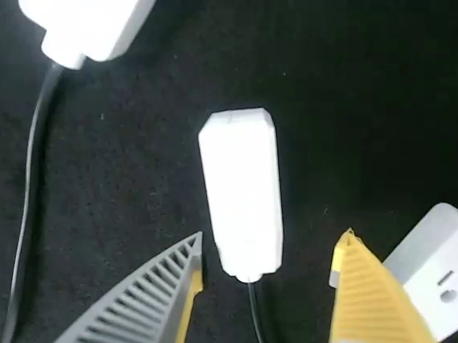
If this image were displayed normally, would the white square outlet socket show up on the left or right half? Right.
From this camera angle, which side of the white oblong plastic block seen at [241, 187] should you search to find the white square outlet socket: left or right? Right.
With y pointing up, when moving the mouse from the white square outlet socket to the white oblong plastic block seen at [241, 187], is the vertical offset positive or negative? Positive.
